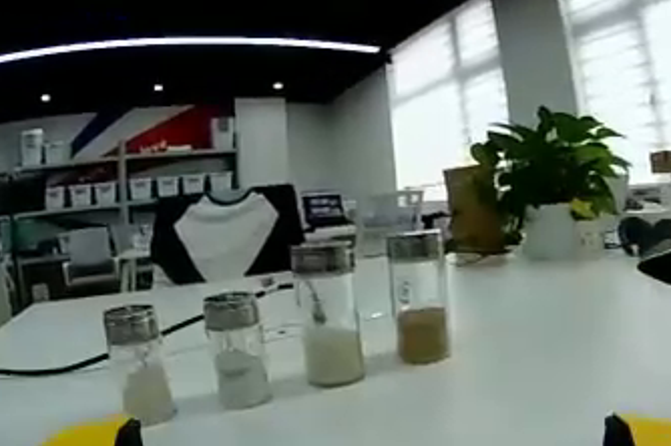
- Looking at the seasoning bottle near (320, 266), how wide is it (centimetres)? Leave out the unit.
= 4.6
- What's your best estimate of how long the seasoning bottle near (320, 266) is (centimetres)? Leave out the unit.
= 12.0
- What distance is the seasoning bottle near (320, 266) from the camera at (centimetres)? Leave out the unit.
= 33.8
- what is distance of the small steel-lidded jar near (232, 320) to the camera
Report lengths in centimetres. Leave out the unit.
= 30.3
